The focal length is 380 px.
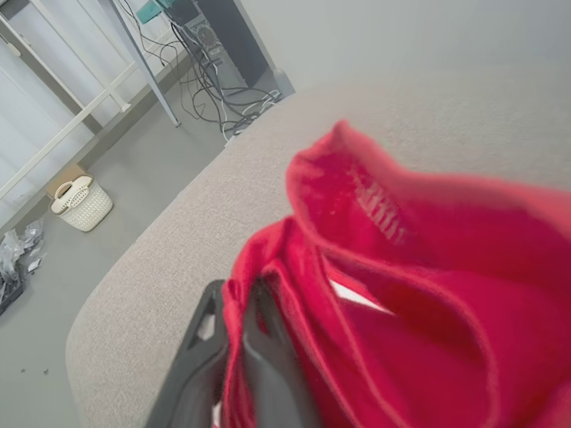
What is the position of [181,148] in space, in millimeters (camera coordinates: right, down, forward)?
(-406, -256, 1455)

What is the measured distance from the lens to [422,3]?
631mm

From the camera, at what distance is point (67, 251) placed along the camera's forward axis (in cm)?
137.6

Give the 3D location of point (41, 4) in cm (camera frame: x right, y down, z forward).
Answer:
(-101.1, -88.2, 145.9)

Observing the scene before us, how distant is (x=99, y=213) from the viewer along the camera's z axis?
131.6cm

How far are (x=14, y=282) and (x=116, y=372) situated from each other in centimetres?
134.8

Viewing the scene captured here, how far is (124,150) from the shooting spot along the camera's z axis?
1.72m

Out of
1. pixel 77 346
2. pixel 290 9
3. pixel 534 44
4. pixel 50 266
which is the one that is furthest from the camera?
pixel 50 266

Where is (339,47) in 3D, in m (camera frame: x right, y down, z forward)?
(0.107, -0.339, 0.802)

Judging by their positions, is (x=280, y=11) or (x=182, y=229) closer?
(x=182, y=229)

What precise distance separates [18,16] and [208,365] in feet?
6.43

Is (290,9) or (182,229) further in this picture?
(290,9)

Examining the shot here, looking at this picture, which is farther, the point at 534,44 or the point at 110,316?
the point at 534,44

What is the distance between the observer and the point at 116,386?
1.005 feet

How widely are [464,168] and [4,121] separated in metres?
1.88

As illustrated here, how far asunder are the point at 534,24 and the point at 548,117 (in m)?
0.34

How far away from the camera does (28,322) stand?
119.0cm

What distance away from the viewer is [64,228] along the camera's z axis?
1516mm

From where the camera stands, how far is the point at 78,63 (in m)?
1.64

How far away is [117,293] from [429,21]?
625 millimetres

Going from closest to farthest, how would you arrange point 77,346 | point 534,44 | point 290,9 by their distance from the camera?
point 77,346, point 534,44, point 290,9

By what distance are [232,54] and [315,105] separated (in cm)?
96.9

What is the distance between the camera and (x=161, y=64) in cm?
168.5
